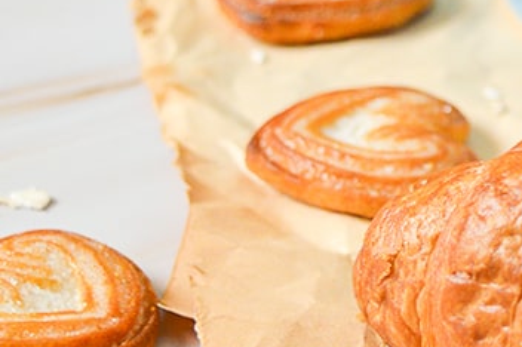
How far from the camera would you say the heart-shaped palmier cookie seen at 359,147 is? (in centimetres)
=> 42.3 centimetres
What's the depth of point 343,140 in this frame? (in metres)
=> 0.425 metres
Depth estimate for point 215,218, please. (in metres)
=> 0.412 metres
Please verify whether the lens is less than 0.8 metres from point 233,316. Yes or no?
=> Yes
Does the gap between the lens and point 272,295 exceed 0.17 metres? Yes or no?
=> Yes
